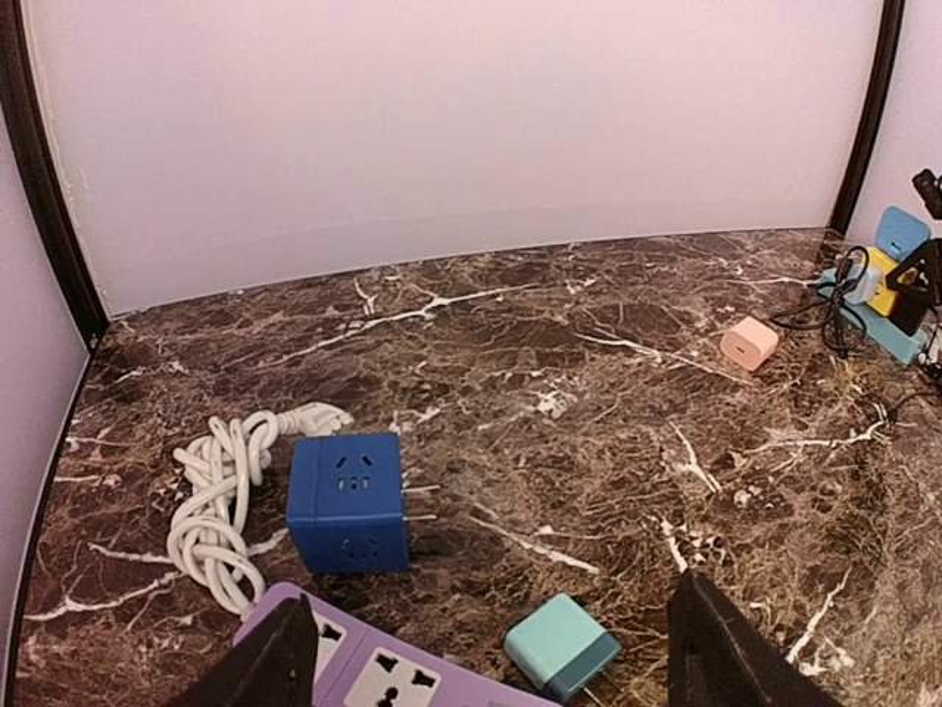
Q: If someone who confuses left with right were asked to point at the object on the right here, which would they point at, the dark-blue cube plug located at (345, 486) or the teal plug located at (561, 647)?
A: the dark-blue cube plug
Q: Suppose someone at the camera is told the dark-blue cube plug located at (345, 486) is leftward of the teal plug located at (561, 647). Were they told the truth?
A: yes
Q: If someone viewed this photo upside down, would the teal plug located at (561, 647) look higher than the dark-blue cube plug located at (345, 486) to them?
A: yes
